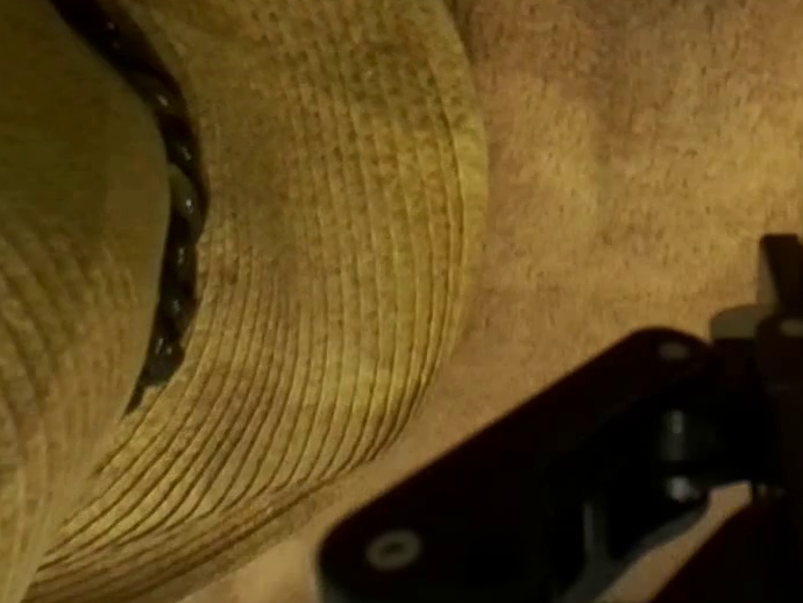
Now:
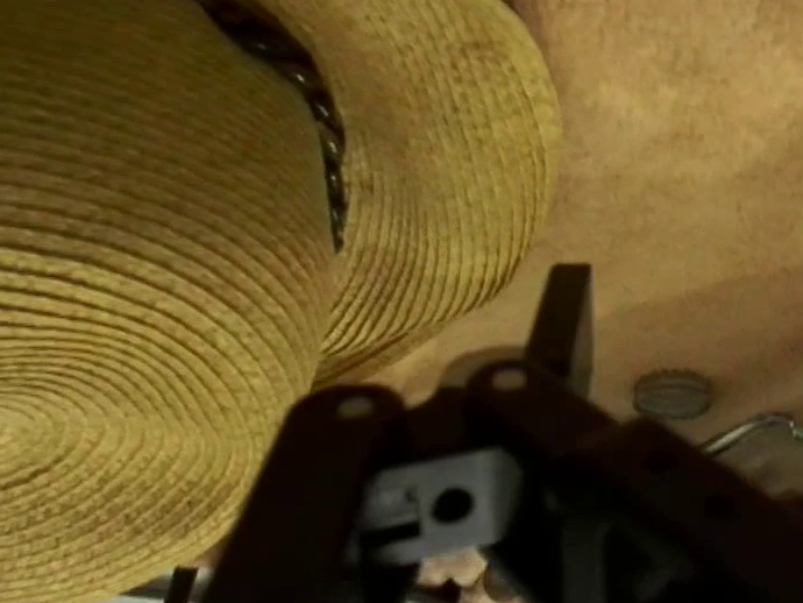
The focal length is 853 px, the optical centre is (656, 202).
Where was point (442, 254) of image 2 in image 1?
[315, 366]
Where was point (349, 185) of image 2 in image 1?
[205, 276]
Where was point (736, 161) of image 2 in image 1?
[701, 270]
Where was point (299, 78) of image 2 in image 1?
[159, 100]
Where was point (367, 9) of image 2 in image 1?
[255, 3]
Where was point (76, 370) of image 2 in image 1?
out of view
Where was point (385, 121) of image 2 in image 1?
[262, 170]
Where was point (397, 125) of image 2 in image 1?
[277, 173]
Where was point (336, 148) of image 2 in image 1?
[193, 210]
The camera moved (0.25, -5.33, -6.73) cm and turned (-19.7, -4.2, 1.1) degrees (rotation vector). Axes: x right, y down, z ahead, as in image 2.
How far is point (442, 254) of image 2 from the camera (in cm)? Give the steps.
In image 1: (315, 366)
Lens distortion: small
With the camera's turn undone = (315, 366) rotated by (19.7, 4.2, -1.1) degrees = (389, 75)
Parallax in y = 75 − 254 = -179 px
Pixels from centre = 75 − 202 = -127 px
Depth = (focal length × move down − pixels from centre × move ahead) ÷ parallax = (853 × (-5.33) − (-127) × (-6.73)) ÷ (-179) = (-4546.49 − 854.71) ÷ (-179) = -5401.2 ÷ (-179) = 30.2 cm
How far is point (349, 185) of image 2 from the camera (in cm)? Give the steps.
In image 1: (205, 276)
Lens distortion: small
With the camera's turn undone = (205, 276) rotated by (19.7, 4.2, -1.1) degrees = (270, -12)
Parallax in y = -12 − 185 = -197 px
Pixels from centre = -12 − 202 = -214 px
Depth = (focal length × move down − pixels from centre × move ahead) ÷ parallax = (853 × (-5.33) − (-214) × (-6.73)) ÷ (-197) = (-4546.49 − 1440.22) ÷ (-197) = -5986.71 ÷ (-197) = 30.4 cm
